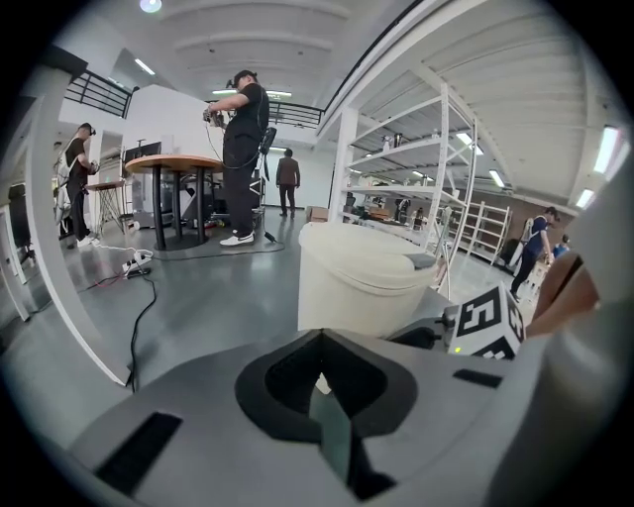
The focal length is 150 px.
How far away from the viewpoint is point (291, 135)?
12.704 feet

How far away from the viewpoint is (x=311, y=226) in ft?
1.061

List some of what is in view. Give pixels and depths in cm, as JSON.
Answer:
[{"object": "bin", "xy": [361, 281], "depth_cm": 18.0}]

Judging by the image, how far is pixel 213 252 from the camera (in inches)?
42.95

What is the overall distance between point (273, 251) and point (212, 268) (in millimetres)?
534

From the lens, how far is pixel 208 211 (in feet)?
5.494

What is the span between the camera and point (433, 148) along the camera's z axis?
0.944m

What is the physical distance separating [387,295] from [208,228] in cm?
229.4

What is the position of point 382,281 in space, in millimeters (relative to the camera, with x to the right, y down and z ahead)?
(78, 32, 171)

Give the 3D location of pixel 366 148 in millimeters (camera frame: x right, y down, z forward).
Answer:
(858, -1935, 2285)

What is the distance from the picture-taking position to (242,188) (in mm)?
1103

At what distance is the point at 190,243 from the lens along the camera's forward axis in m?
1.202

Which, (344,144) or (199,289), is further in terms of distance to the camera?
(344,144)

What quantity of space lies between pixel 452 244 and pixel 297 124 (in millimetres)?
5625

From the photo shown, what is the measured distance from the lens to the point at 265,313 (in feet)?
1.952

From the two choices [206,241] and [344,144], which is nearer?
[206,241]

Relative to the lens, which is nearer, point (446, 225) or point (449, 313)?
point (449, 313)

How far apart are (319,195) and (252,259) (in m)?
5.432
